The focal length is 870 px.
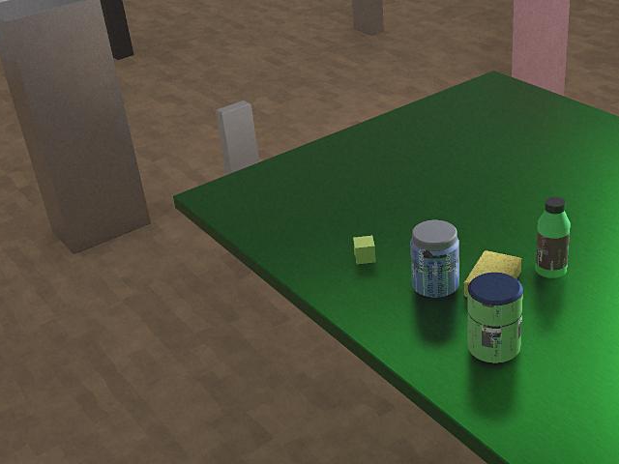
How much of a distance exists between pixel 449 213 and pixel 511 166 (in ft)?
0.683

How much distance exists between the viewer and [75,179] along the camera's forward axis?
2.808 metres

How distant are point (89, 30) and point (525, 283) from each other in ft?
5.785

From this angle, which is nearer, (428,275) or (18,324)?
(428,275)

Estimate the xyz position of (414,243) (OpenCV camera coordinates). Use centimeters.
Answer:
(16.0, 1.7, 131.8)

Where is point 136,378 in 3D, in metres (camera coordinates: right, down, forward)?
(-0.463, 0.393, 2.353)

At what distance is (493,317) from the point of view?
3.812ft

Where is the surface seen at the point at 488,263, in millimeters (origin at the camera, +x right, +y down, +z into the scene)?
(282, 49, 1359)

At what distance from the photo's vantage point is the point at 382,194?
64.42 inches

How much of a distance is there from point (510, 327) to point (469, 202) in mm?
448

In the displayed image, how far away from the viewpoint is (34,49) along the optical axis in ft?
8.426

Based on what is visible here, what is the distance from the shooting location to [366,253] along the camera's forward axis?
4.722 feet

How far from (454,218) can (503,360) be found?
394 millimetres

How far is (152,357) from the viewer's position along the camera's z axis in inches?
95.37

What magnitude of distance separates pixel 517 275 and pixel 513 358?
193 mm

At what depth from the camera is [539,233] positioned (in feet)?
4.396

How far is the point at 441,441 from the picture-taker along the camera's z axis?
204.9 cm

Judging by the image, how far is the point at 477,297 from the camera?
1.164 meters

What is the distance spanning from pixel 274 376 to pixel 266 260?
883 mm

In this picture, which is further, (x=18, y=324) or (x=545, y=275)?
(x=18, y=324)
